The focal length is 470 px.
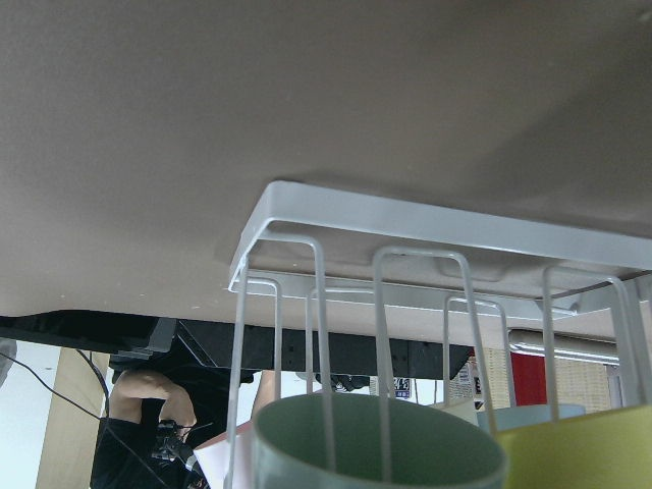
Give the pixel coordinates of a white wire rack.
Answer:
(428,224)

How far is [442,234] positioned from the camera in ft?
0.578

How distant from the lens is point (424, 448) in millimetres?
164

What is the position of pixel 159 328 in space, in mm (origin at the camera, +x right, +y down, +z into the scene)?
(-185, 90, 524)

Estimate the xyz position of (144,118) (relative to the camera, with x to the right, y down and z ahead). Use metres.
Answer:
(-0.050, -0.035, 0.129)

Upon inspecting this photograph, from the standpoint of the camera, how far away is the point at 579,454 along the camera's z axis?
5.67 inches

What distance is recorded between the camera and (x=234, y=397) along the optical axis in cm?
20.0

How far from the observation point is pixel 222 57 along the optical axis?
10.4cm

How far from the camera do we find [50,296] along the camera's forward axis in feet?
1.281

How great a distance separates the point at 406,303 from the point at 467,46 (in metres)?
0.224

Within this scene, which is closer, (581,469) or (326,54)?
(326,54)

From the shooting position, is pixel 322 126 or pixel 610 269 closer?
pixel 322 126

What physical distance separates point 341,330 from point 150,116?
1.427 ft

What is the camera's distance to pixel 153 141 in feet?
0.462

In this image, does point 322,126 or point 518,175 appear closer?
point 322,126

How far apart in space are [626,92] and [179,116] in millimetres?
111

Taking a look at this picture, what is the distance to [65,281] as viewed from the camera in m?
0.334

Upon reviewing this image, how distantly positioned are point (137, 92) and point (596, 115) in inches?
4.55
